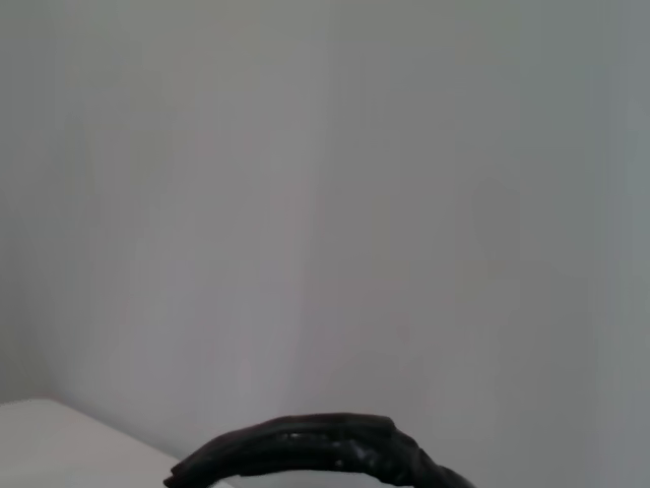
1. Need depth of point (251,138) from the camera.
24.2 inches
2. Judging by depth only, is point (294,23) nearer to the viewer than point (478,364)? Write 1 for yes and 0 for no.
0
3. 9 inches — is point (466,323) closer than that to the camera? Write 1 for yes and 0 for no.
0
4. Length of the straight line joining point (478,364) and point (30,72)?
30.6 inches
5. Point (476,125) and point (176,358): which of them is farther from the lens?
point (176,358)
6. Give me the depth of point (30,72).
35.5 inches
